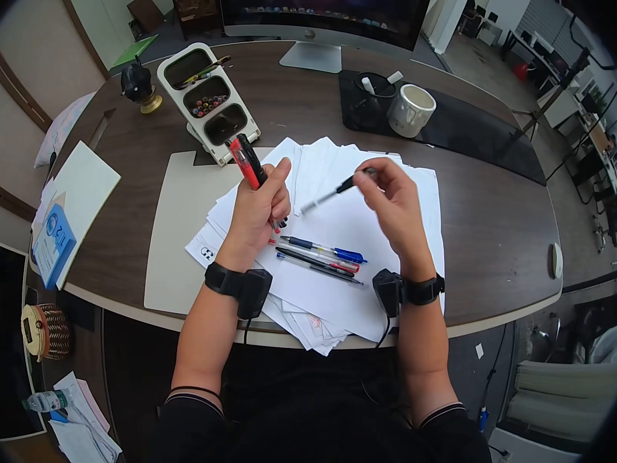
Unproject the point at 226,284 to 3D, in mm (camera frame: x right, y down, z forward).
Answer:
(-107, 70, 291)

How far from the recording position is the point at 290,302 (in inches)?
13.61

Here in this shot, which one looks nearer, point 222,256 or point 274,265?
point 222,256

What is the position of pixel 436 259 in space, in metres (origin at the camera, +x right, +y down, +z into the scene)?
(0.237, 0.050, 0.389)

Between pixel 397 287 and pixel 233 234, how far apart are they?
221 mm

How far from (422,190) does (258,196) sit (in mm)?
308

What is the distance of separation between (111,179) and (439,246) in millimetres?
710

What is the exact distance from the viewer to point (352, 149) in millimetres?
433

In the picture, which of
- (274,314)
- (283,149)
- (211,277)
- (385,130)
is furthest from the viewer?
(385,130)

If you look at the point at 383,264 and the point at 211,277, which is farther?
the point at 383,264

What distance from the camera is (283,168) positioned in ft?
0.926

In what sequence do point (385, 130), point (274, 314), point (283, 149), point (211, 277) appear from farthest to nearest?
point (385, 130) > point (283, 149) > point (274, 314) > point (211, 277)

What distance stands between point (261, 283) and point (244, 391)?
1.015 feet

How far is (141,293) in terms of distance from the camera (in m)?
0.333

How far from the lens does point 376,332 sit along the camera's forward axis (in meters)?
0.346

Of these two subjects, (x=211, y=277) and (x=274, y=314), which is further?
(x=274, y=314)

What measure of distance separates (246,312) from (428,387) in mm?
307

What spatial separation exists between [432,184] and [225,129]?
425 mm

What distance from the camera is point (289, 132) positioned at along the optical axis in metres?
0.459

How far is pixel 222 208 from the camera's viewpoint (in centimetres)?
38.9

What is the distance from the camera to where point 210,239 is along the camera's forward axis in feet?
1.234

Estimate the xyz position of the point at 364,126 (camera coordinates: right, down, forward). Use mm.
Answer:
(124, -230, 475)

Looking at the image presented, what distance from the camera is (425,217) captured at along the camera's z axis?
0.402m
